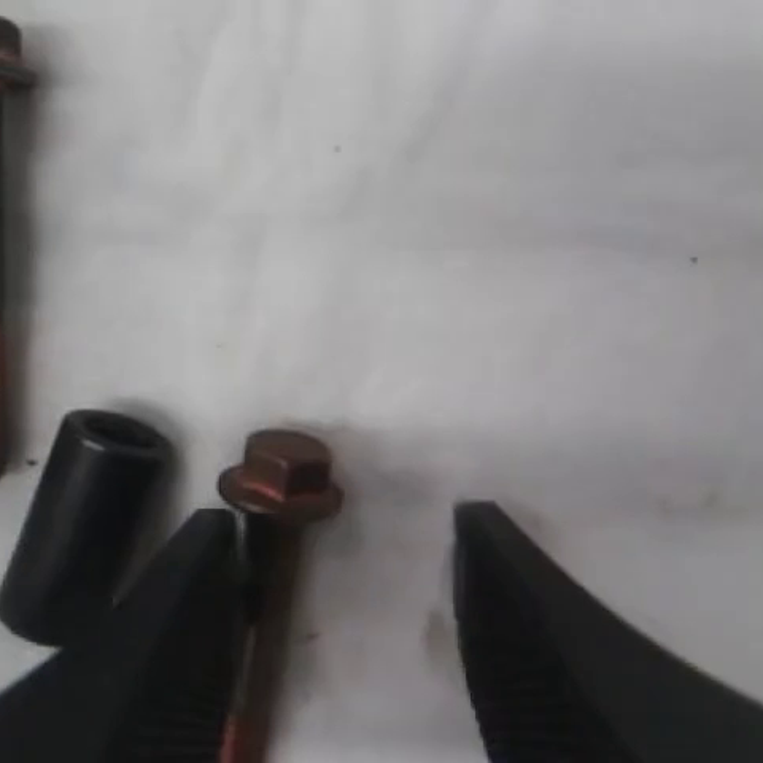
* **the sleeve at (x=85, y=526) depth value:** 12 cm
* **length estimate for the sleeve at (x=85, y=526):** 4 cm
